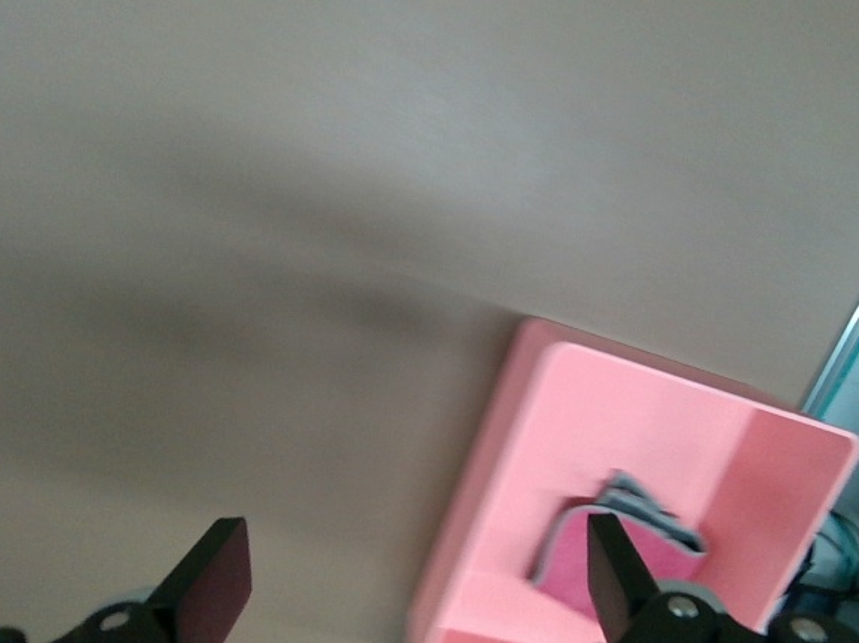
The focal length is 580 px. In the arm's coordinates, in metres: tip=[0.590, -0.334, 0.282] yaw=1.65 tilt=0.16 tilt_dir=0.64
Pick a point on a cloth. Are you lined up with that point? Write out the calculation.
Cloth: pixel (569, 565)
Where the gripper would land: (408, 301)
Gap right in the image ≈ 0.134 m
Gap up in the image ≈ -0.242 m
Image right, in the arm's axes = (cos(yaw), sin(yaw)) = (cos(1.65), sin(1.65)) = (-0.079, 0.997)
Image up, in the arm's axes = (-sin(yaw), cos(yaw)) = (-0.997, -0.079)
Move = gap right × image right + gap up × image up = 0.134 × (-0.079, 0.997) + (-0.242) × (-0.997, -0.079) = (0.231, 0.153) m
Goal = tip + move = (0.590, -0.334) + (0.231, 0.153) = (0.821, -0.181) m
Distance to move = √(0.231² + 0.153²) = 0.277 m
Lined up (within 0.02 m)? 0.277 ≥ 0.02, so no
